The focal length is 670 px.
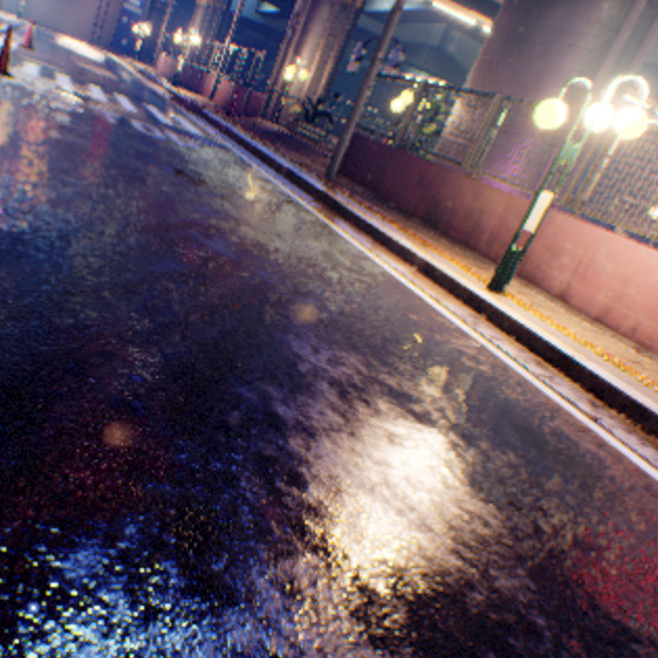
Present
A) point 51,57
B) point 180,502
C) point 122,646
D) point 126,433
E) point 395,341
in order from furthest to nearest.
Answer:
1. point 51,57
2. point 395,341
3. point 126,433
4. point 180,502
5. point 122,646

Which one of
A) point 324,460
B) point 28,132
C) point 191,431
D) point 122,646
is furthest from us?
point 28,132

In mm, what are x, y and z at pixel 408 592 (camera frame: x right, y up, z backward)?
(246, -877, -2233)

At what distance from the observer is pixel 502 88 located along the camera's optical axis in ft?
46.1

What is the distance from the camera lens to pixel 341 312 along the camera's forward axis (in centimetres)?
530

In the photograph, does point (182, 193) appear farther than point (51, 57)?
No

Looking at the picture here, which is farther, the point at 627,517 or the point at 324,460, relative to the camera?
the point at 627,517

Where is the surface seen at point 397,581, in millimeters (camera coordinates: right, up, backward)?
(215, -854, -2261)

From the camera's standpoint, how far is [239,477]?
2.43 m

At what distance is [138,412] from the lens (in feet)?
8.39

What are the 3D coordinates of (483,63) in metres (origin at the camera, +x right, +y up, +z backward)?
(3.02, 5.42, -14.83)

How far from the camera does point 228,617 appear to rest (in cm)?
176

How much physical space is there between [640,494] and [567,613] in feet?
6.03

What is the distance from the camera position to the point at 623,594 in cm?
288

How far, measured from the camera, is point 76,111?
10.6 meters

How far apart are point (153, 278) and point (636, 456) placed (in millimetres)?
3438

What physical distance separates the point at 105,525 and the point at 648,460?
405 centimetres

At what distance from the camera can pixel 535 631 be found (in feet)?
7.69

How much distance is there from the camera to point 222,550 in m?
2.00

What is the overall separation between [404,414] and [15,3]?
184ft

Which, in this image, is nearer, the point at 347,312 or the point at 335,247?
the point at 347,312

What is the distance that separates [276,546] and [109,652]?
2.47ft

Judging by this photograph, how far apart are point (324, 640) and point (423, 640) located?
0.36 meters
